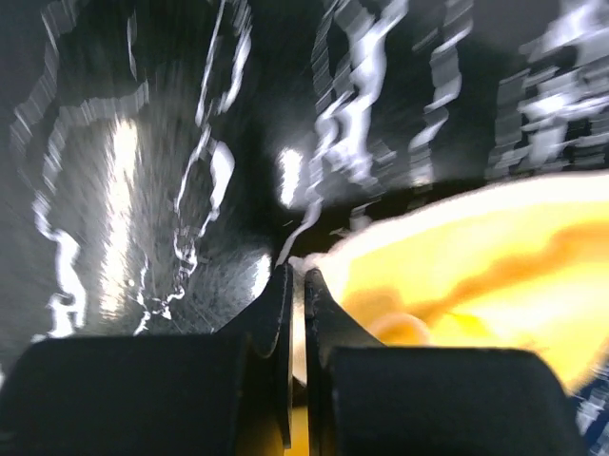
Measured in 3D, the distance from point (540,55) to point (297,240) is 13.9 centimetres.
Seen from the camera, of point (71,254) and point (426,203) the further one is point (426,203).
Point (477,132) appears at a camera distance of 17.3 centimetres.
